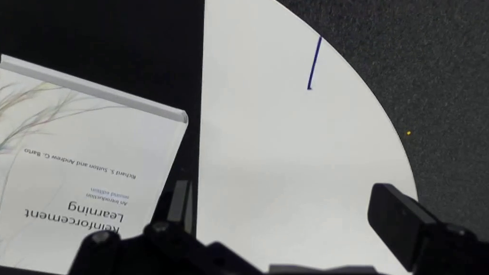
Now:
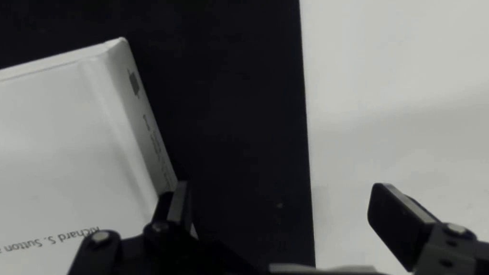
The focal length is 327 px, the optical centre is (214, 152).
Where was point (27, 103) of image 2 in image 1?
[81, 98]
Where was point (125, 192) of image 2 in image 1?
[112, 143]
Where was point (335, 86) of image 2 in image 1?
[213, 115]
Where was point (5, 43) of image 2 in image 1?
[67, 67]
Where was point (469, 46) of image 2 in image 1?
[270, 109]
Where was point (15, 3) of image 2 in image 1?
[78, 52]
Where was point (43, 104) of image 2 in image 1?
[88, 100]
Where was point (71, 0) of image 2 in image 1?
[103, 57]
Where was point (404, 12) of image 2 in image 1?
[244, 91]
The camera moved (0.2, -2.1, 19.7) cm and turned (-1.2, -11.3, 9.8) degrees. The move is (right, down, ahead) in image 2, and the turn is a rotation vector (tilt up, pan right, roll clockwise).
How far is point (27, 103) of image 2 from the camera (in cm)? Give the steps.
Same point in image 1: (81, 98)
Lens distortion: small
Corrected for the turn = (81, 98) rotated by (1.2, 11.3, -9.8) degrees = (144, 111)
Parallax in x = 144 - 27 = 117 px
Pixels from centre = 144 - 214 = -70 px
Depth = (focal length · move right - pixels from centre · move ahead) / parallax = (327 · 0.2 - (-70) · 19.7) / 117 = (65.4 - (-1379)) / 117 = 1444.4 / 117 = 12.3 cm
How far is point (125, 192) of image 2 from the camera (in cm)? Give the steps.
Same point in image 1: (112, 143)
Lens distortion: small
Corrected for the turn = (112, 143) rotated by (1.2, 11.3, -9.8) degrees = (179, 148)
Parallax in x = 179 - 125 = 54 px
Pixels from centre = 179 - 214 = -35 px
Depth = (focal length · move right - pixels from centre · move ahead) / parallax = (327 · 0.2 - (-35) · 19.7) / 54 = (65.4 - (-689.5)) / 54 = 754.9 / 54 = 14.0 cm
